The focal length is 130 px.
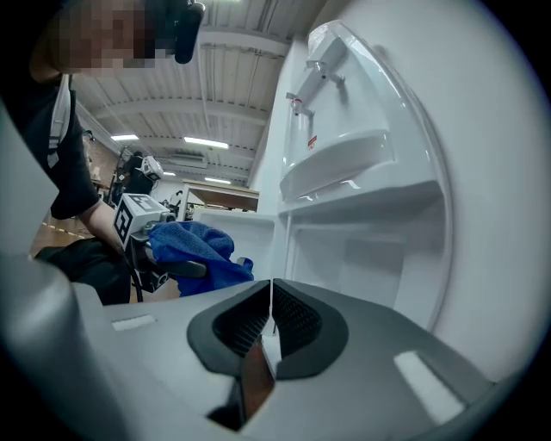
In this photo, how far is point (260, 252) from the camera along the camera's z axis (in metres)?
0.352

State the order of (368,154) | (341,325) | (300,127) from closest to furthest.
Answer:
(341,325), (368,154), (300,127)

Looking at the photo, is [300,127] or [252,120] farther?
[252,120]

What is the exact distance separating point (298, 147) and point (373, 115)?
0.221 metres

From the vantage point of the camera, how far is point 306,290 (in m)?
0.083

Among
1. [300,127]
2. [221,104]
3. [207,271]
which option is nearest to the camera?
[207,271]

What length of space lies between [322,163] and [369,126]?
0.276ft

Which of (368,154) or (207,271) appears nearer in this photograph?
(368,154)

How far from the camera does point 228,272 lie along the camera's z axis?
15.4 cm

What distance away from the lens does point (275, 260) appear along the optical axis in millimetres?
321

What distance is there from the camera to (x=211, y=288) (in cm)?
14.7

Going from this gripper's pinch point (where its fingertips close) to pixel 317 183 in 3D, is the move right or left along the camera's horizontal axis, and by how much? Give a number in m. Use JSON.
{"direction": "right", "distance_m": 0.063}

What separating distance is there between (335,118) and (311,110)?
0.409 feet

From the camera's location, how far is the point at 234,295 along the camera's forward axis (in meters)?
0.076

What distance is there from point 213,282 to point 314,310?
13.6 cm

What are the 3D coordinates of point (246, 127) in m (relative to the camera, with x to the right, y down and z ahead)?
(-0.683, -2.261, 2.829)

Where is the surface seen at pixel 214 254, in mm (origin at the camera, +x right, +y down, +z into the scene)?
(-74, 46, 151)

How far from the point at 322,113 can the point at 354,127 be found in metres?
0.130

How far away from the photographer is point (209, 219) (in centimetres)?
37.4

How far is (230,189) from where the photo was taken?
1307mm

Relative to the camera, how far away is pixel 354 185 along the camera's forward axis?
113mm

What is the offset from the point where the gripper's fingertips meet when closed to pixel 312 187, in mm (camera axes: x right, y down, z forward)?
(61, -95, 67)

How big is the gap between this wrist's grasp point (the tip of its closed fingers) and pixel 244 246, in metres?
0.270

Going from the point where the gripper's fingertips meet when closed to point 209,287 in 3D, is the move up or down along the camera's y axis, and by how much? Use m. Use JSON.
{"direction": "down", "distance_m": 0.037}

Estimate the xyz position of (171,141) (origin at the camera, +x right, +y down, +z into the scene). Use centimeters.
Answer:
(-313.6, -233.5, 304.6)

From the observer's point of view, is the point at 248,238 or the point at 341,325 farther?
the point at 248,238

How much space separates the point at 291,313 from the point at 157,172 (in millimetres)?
2391
